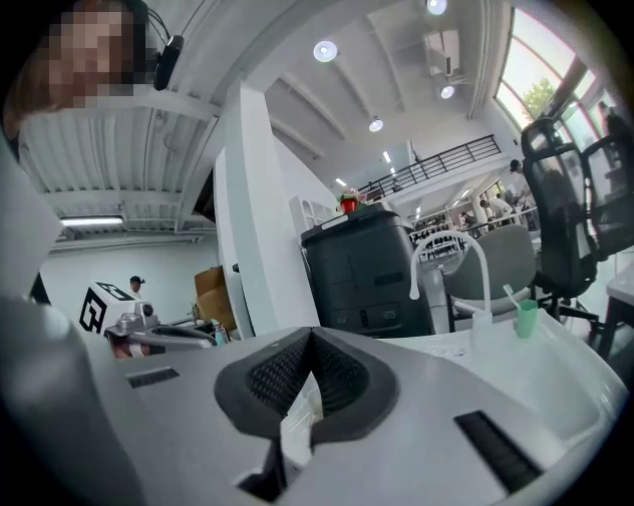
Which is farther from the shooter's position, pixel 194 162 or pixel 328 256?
pixel 194 162

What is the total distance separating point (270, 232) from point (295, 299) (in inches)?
12.40

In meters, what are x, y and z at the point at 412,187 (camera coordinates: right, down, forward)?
(3.555, -2.403, 4.825)

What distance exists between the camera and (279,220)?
27.83 inches

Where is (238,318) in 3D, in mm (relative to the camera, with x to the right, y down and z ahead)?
(-757, 632, 1295)

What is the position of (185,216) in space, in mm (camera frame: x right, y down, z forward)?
(-2727, -745, 2481)

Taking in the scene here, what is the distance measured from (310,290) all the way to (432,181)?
242.70 inches

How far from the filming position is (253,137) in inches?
27.61

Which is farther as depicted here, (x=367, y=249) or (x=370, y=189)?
(x=370, y=189)

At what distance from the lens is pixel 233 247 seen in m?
1.463

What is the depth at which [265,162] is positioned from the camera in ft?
2.402

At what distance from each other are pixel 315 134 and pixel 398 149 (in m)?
3.310

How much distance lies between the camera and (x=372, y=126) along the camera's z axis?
429.9cm

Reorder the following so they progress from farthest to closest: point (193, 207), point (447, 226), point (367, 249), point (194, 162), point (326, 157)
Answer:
point (326, 157)
point (447, 226)
point (193, 207)
point (194, 162)
point (367, 249)

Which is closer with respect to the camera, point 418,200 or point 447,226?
point 447,226

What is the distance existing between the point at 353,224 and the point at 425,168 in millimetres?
6475

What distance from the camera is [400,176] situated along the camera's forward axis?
17.163ft

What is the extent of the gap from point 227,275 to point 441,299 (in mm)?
2898

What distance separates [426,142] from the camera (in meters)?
4.257

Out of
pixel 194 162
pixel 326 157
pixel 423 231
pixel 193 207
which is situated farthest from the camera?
pixel 326 157

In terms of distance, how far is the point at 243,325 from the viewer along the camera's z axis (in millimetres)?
1305

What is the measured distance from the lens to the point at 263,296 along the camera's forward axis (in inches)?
22.93

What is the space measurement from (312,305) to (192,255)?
4.164m
